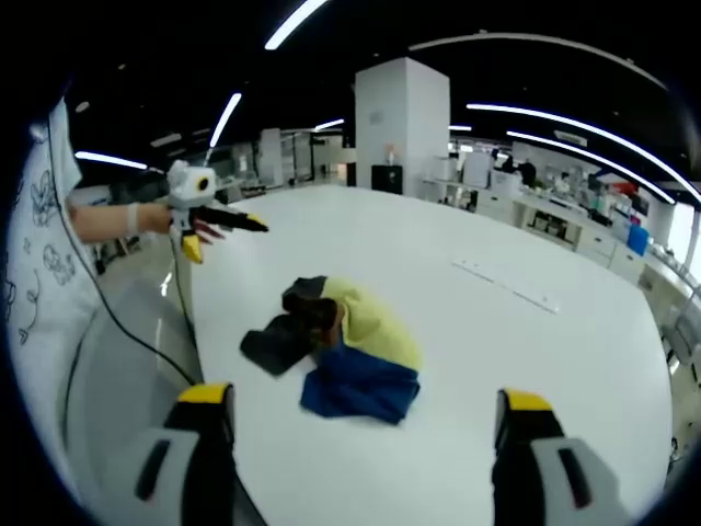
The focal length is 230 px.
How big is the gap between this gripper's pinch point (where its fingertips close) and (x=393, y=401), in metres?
0.115

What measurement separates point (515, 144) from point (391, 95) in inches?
169.50

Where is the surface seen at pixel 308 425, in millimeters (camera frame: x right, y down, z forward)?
(-59, 157, 213)

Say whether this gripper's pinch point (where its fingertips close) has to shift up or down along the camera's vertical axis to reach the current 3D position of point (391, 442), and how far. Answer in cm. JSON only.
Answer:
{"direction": "down", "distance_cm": 11.0}

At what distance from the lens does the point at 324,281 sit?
0.383 meters

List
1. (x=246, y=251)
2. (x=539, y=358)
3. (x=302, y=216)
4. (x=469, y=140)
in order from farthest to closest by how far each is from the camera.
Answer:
1. (x=469, y=140)
2. (x=302, y=216)
3. (x=246, y=251)
4. (x=539, y=358)

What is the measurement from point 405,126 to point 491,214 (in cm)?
148.0

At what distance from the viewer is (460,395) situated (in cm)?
24.0

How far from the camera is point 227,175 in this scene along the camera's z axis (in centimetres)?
482.0

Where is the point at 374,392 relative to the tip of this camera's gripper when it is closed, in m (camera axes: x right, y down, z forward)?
(0.001, 0.062, 0.097)

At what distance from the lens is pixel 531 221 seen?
345.8 centimetres

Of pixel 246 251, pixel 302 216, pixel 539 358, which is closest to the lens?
pixel 539 358

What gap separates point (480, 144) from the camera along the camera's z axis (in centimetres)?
477.4

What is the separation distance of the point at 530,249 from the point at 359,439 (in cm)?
80.3

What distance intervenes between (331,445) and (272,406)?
86mm

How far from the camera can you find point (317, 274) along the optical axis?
1.636 ft

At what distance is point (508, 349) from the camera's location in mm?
296

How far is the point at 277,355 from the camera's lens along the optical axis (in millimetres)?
291

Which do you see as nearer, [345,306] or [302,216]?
[345,306]

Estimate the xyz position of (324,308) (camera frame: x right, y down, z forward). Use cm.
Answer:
(-4.7, 3.2, 28.4)

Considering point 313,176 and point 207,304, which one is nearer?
point 207,304

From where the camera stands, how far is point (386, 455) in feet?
0.603

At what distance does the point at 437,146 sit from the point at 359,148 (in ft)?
3.714

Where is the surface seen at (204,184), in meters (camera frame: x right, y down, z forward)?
(-0.256, -0.159, 0.284)

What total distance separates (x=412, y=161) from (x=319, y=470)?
302.7cm

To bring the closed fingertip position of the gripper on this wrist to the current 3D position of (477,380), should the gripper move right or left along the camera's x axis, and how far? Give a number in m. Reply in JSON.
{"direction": "right", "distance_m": 0.139}
